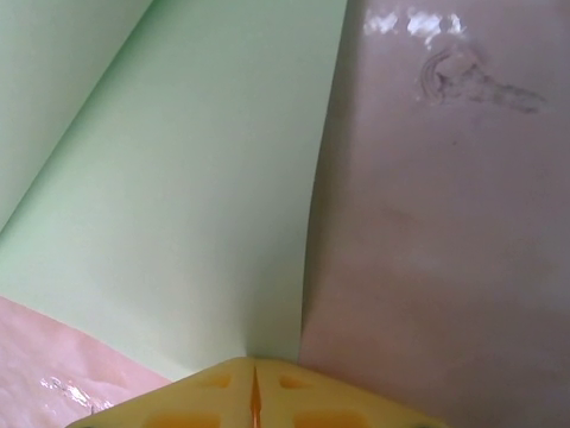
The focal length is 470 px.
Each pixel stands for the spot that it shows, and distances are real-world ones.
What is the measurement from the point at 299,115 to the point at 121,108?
1.30 inches

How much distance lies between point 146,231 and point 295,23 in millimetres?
47

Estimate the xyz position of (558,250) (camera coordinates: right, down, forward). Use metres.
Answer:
(0.033, 0.004, 0.058)

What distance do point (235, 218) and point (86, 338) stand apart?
0.065 m

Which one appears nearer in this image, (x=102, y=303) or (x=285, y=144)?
(x=285, y=144)

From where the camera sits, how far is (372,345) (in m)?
0.076

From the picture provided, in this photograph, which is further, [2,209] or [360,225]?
[2,209]

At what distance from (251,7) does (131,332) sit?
74mm

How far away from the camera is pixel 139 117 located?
78mm

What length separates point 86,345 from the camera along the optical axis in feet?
0.384

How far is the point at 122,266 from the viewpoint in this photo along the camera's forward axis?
0.094 meters

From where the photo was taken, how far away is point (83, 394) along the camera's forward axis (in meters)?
0.127

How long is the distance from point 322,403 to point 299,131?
0.134ft

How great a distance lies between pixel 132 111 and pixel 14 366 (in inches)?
4.25

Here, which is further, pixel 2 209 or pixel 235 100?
pixel 2 209

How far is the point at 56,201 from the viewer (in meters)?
0.096

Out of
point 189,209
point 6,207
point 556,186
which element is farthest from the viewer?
point 6,207

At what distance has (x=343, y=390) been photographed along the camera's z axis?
0.076 metres

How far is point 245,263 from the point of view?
0.080m

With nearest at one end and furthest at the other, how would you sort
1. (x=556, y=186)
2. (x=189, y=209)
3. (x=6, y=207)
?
1. (x=556, y=186)
2. (x=189, y=209)
3. (x=6, y=207)

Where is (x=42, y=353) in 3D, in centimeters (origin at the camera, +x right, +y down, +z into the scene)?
(-6.9, 4.0, 12.9)

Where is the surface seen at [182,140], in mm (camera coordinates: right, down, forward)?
(-17, -12, 76)

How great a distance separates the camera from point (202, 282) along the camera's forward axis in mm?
86
